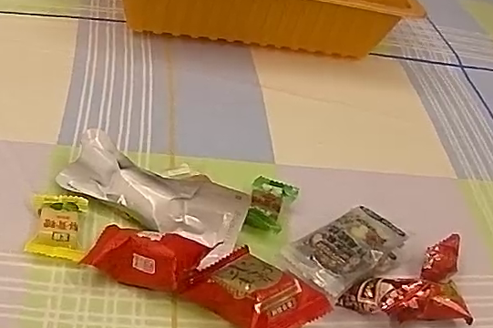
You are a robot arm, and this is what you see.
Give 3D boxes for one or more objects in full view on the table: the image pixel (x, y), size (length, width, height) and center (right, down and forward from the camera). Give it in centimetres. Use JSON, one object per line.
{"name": "red snack packet", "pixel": [167, 262], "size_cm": [6.3, 2.6, 3.0], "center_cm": [-5.3, 5.2, 35.1]}

